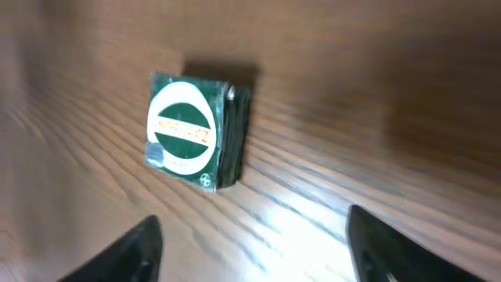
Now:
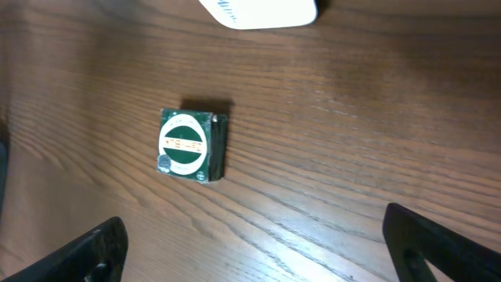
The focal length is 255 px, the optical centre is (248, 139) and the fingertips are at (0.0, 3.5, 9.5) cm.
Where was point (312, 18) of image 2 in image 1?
out of view
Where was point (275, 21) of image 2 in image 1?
out of view
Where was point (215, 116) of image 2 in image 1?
[232, 89]
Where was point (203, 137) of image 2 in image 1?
[212, 122]
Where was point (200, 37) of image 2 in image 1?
out of view
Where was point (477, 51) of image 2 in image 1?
out of view
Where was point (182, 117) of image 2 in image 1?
[181, 89]
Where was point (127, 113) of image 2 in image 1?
[114, 78]
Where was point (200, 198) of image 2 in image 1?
[205, 204]
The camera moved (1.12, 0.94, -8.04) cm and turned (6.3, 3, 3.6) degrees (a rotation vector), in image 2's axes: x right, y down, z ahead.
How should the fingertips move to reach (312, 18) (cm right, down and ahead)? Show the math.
Match in image 1: out of view, so can't triangulate
Depth ≈ 19.0 cm
Right of the camera = (x - centre x) × depth / focal length = (312 - 248) × 19.0 / 255 = 4.8 cm
Down from the camera = (y - centre y) × depth / focal length = (18 - 139) × 19.0 / 255 = -9.0 cm
From the fingertips = (right, down, depth) - fingertips = (4.8, -9.0, 19.0) - (0.0, 3.5, 9.5) = (4.8, -12.5, 9.5) cm
Would closing now pinch that exact spot? no
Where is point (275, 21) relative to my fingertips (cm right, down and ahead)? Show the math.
Match in image 1: out of view, so can't triangulate
Depth ≈ 20.4 cm
Right of the camera = (x - centre x) × depth / focal length = (275 - 248) × 20.4 / 255 = 2.2 cm
Down from the camera = (y - centre y) × depth / focal length = (21 - 139) × 20.4 / 255 = -9.4 cm
From the fingertips = (right, down, depth) - fingertips = (2.2, -9.4, 20.4) - (0.0, 3.5, 9.5) = (2.2, -12.9, 10.9) cm
Would closing now pinch that exact spot? no
